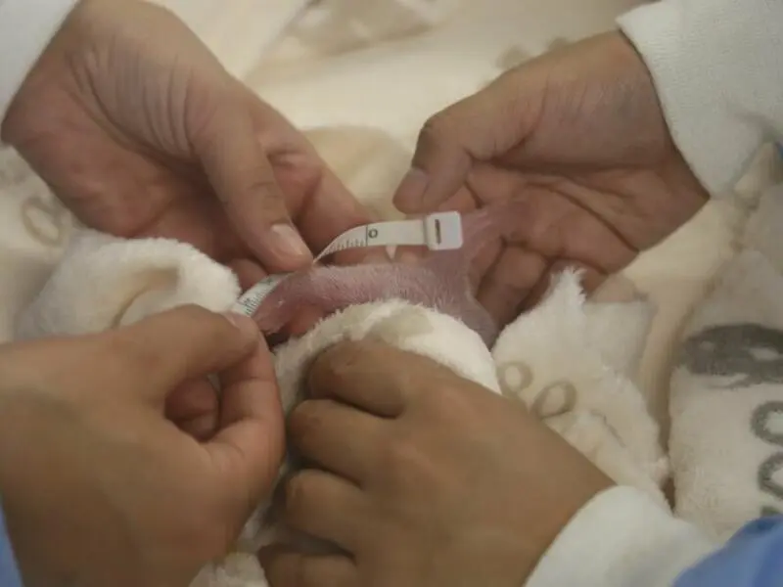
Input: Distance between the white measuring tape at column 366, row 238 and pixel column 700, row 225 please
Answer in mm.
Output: about 184 mm
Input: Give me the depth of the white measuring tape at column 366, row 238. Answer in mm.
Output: about 630 mm
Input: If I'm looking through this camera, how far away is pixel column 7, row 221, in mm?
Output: about 671 mm
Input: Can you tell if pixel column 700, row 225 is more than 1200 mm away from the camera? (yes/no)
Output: no
